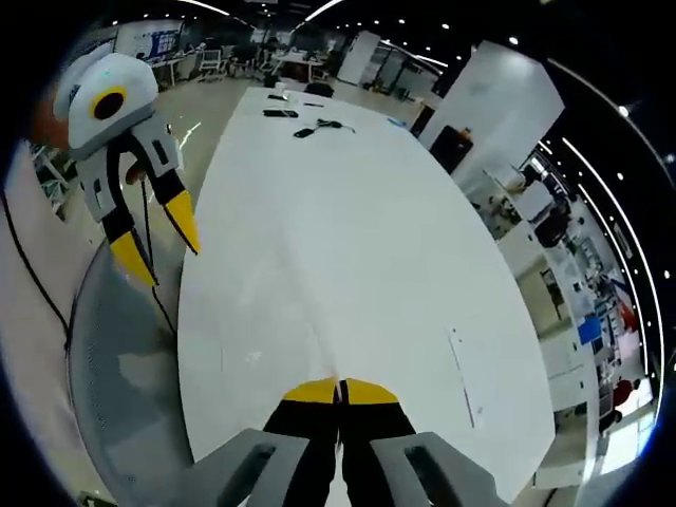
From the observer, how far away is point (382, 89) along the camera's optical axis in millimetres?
4602

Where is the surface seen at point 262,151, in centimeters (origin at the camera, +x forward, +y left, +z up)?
(61.5, 24.7, 38.4)

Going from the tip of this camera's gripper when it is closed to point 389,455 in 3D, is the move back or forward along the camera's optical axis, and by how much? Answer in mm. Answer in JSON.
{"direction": "back", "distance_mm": 80}

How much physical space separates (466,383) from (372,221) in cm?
49.8

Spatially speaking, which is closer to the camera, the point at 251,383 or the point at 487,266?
the point at 251,383

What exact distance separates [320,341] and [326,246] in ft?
0.702

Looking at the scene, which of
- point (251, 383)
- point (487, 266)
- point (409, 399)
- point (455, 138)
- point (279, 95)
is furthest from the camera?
point (455, 138)

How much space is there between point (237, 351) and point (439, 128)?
124.63 inches

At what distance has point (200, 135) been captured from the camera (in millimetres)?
1606

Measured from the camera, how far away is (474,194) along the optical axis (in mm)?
2350

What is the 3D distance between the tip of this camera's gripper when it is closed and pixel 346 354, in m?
0.273

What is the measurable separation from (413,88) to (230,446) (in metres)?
6.617

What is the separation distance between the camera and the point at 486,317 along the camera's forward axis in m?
0.579

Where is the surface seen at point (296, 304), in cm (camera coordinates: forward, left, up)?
(40.0, 7.8, -6.2)

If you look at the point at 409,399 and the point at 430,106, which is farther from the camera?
the point at 430,106

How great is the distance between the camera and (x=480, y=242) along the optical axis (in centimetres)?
80.9

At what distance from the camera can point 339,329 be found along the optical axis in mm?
405

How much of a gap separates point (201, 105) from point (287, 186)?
310.1 centimetres

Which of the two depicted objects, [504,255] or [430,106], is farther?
[430,106]

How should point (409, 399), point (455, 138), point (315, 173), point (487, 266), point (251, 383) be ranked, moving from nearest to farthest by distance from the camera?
point (251, 383)
point (409, 399)
point (315, 173)
point (487, 266)
point (455, 138)

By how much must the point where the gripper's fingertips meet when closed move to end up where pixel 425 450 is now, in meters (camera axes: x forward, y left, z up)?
(-0.079, -0.015, 0.000)

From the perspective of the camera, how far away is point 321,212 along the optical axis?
54.8cm

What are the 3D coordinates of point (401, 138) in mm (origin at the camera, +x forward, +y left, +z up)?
(1170, -388, 817)

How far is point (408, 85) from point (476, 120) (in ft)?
13.223

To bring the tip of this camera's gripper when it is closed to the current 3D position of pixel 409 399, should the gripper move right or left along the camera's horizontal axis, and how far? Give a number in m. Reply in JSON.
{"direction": "right", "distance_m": 0.126}

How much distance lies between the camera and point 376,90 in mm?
4641

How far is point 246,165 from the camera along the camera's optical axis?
55.5 cm
